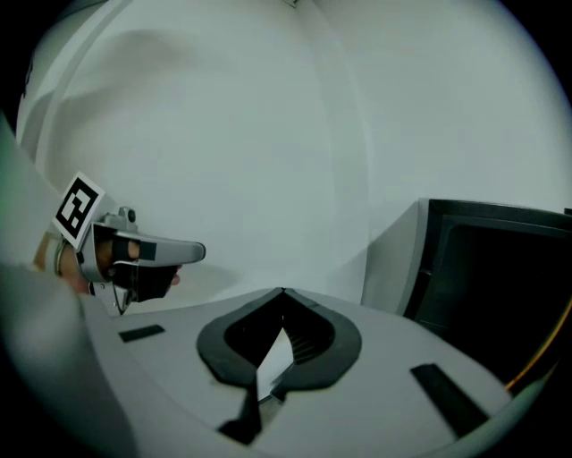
The distance from the camera to pixel column 253, row 221 comes out to 34.2 centimetres.
The z-distance from the camera to pixel column 398, row 287 is 44.2 centimetres.
Comparing how far pixel column 219, row 179 and pixel column 323, row 252 are from the camera, the farther is pixel column 323, row 252.
Measured from the camera, pixel column 180, row 167 is 21.8 centimetres away.
Comparing pixel column 231, row 205 with pixel column 337, row 222, the nearer to the camera is pixel column 231, row 205.
From pixel column 253, row 221 to pixel column 180, row 167 it is 20.6 centimetres.
